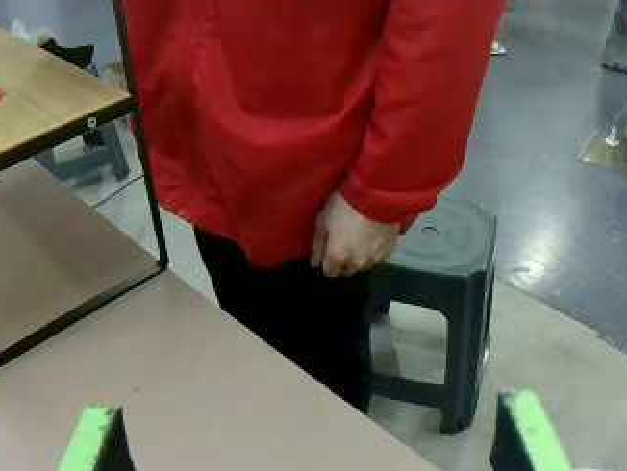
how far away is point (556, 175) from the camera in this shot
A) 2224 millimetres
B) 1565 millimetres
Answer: A
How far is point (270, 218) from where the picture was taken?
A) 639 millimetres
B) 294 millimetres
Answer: A
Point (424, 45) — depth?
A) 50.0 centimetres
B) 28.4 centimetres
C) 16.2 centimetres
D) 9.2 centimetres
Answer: A
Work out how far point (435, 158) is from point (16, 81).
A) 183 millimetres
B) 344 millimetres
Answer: B
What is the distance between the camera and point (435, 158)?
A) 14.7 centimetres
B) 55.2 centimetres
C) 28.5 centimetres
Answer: B
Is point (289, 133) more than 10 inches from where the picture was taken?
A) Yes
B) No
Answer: A
